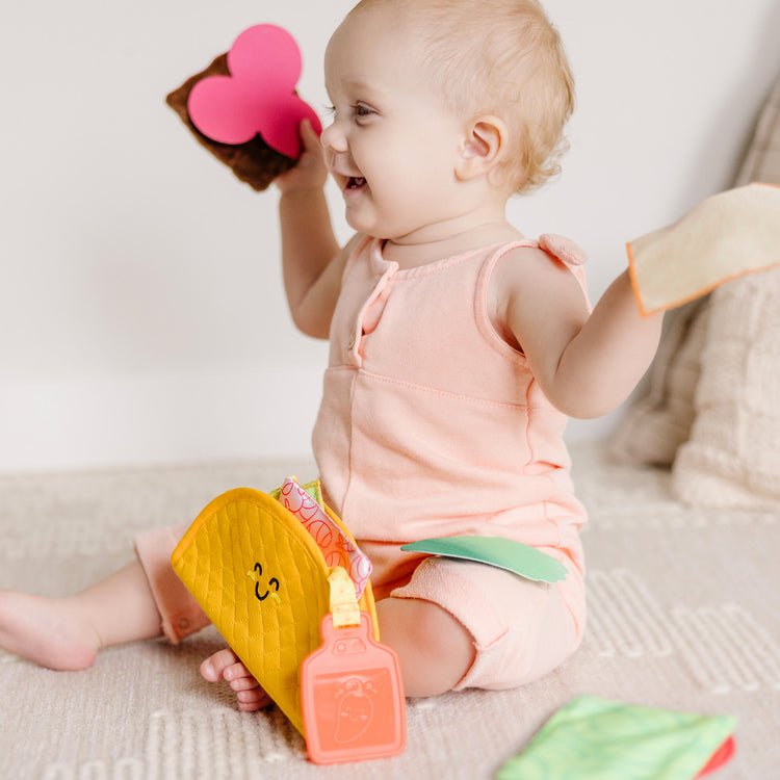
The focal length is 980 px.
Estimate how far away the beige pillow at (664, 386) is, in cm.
132.2
